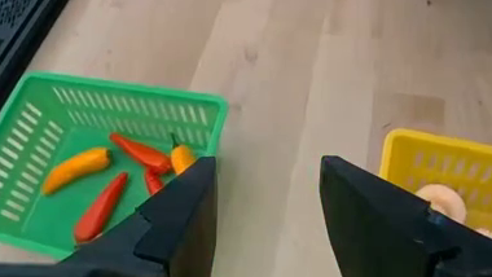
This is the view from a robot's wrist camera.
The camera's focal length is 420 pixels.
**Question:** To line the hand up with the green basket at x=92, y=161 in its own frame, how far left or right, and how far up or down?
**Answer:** left by 0.108 m, then down by 0.079 m

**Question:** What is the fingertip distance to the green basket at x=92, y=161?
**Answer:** approx. 0.215 m

